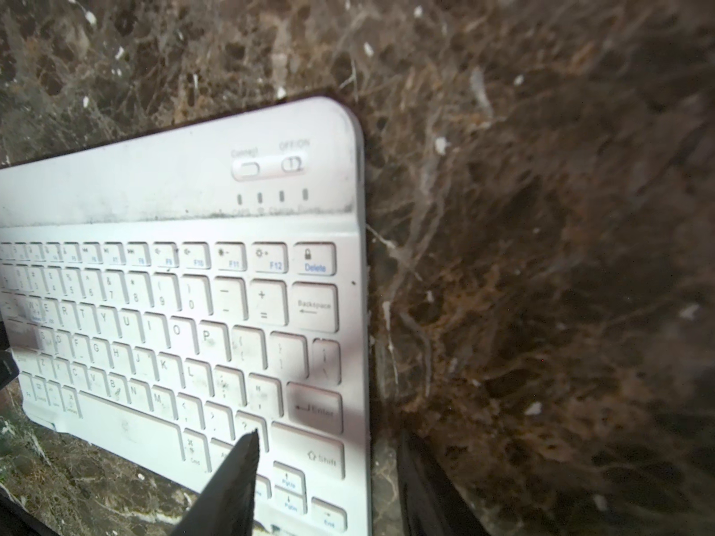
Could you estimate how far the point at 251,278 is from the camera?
96 millimetres

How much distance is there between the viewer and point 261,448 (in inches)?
4.20

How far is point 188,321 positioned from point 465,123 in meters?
0.109

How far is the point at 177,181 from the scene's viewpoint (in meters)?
0.101

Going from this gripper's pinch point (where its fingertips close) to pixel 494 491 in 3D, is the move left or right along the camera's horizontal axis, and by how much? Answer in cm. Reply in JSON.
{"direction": "right", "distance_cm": 4.9}

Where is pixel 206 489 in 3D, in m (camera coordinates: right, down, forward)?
(-0.035, 0.048, 0.065)

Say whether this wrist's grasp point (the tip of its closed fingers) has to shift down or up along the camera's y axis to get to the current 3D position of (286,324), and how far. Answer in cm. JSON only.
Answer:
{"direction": "up", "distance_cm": 3.6}

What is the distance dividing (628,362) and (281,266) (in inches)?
3.53

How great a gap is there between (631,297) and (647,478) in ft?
0.138

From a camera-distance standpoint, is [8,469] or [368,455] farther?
[8,469]

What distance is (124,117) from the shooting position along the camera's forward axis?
0.111 m

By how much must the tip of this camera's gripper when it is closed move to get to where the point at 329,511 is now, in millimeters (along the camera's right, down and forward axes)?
(-1, 28, 11)

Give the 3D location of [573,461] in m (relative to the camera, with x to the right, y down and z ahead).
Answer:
(0.055, 0.047, 0.083)

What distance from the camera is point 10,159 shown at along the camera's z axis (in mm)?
142

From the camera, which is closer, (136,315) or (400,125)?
(400,125)

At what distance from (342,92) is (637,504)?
0.123 m

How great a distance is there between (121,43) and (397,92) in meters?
0.107

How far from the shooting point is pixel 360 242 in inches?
3.37

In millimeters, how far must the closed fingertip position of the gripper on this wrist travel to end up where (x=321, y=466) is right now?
14

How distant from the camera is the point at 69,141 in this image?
12.4cm

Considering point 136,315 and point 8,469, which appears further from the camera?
point 8,469

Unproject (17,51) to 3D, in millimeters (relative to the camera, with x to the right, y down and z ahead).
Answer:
(-156, -93, 124)

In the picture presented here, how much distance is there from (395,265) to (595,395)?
0.056m

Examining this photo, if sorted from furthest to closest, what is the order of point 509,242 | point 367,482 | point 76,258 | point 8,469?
point 8,469, point 76,258, point 367,482, point 509,242

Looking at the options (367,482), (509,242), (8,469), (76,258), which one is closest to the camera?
(509,242)

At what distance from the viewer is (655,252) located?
0.070m

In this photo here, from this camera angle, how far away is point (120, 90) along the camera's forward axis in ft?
0.358
